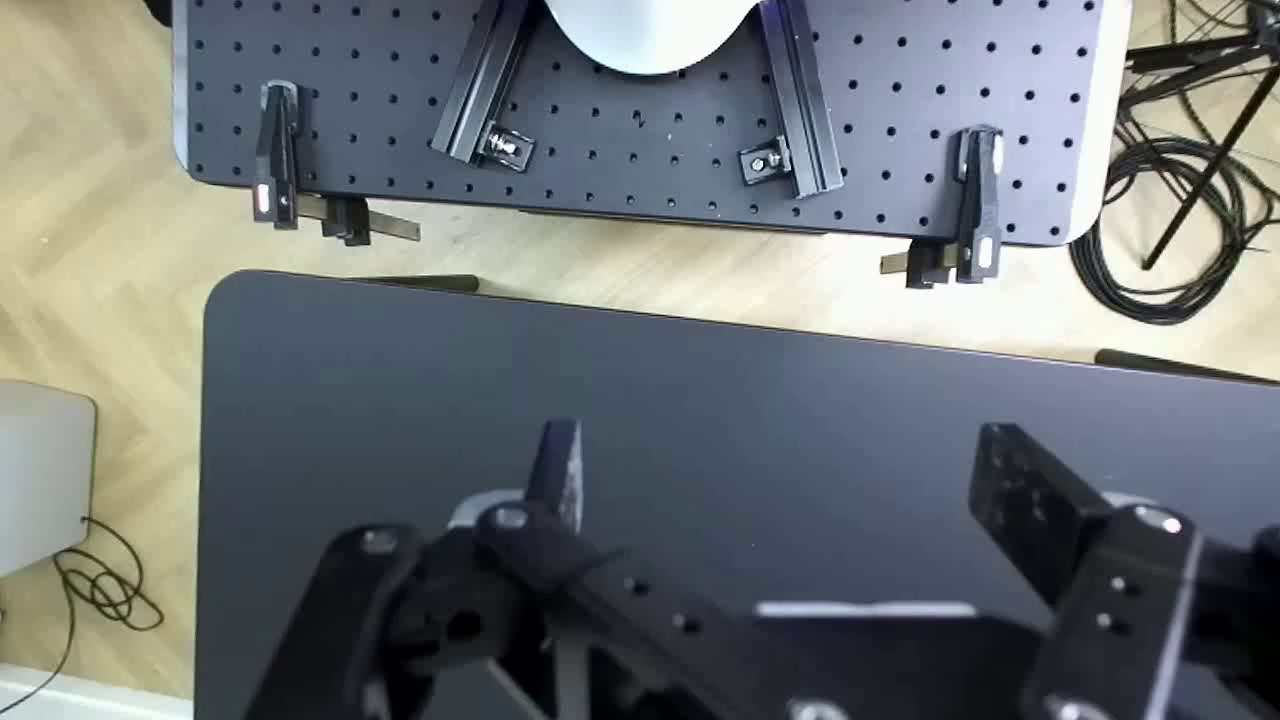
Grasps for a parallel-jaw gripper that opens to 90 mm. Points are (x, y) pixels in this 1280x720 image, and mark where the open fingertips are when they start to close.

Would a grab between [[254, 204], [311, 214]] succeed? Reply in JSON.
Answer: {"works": true}

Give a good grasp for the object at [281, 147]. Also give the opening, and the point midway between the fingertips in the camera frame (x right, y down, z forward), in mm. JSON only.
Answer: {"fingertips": [[252, 159], [320, 178]], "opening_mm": 53, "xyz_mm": [-263, -144, 541]}

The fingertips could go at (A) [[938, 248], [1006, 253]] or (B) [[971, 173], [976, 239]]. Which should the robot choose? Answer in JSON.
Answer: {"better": "A", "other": "too_narrow"}

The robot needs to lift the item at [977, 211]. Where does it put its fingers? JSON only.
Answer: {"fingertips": [[944, 203], [1004, 207]]}

